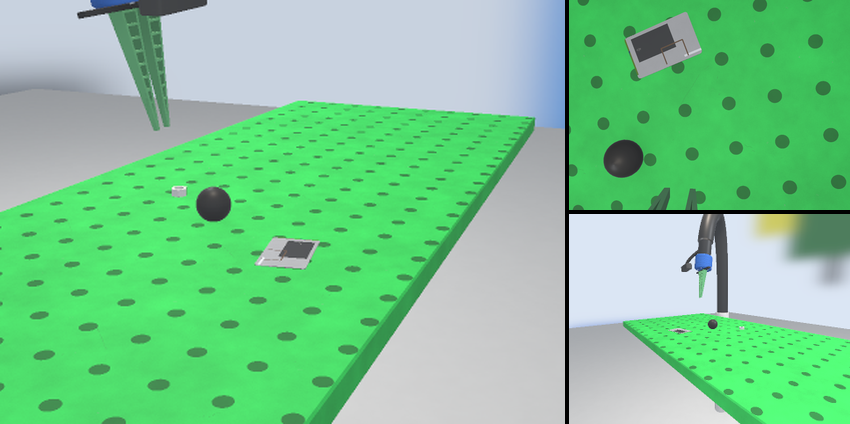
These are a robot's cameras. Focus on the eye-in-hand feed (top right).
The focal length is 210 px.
Measure how far the card at (663, 45) and the ball at (623, 158) are from each other. Report lengths in centimetres. Digits only.
=> 13.9
Report the depth value at the ball at (623, 158). Report lengths in centimetres. Digits only.
=> 22.4
Checking: how far is the card at (663, 45) from my camera right now (centimetres)? Digits only.
=> 25.8
depth of point (593, 8)
Report lengths in centimetres. Digits only.
=> 26.8
